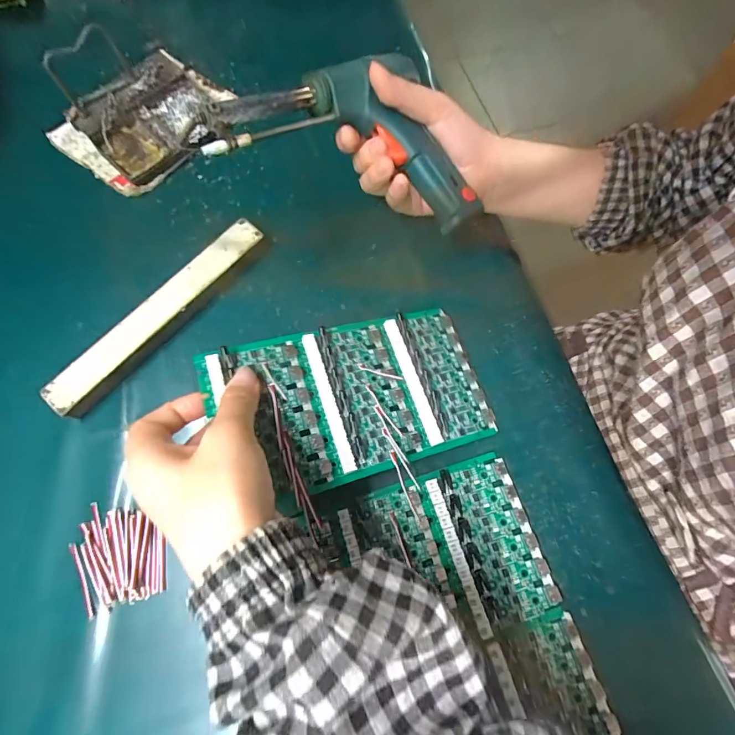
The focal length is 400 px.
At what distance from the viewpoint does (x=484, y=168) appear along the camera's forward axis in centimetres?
31.8

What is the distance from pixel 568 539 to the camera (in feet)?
0.873

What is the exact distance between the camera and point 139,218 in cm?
35.8

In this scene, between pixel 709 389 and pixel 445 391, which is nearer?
pixel 709 389

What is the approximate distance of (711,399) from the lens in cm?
20.5

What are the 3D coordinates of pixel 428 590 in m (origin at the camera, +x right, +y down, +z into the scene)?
(0.025, 0.090, 0.161)

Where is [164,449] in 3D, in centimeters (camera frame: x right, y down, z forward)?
(-10.3, 4.1, 20.2)

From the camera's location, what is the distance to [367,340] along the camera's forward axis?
0.291 m

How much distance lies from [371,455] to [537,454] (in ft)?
0.400

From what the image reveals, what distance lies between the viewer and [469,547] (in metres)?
0.262

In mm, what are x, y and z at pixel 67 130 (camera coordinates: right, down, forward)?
(-282, -223, 376)

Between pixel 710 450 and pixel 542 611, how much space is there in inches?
5.33

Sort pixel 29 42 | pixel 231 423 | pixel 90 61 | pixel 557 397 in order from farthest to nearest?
1. pixel 29 42
2. pixel 90 61
3. pixel 557 397
4. pixel 231 423

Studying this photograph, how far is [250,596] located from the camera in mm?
147

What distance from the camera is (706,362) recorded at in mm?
208

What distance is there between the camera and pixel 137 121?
1.228ft

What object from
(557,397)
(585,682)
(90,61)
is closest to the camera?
(585,682)

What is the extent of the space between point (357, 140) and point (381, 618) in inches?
11.92

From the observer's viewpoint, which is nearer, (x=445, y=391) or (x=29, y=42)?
(x=445, y=391)

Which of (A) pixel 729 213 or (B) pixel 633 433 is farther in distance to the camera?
(B) pixel 633 433

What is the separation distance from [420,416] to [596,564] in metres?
0.147

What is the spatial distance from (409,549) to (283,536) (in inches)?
4.95

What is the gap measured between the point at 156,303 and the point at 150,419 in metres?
0.120
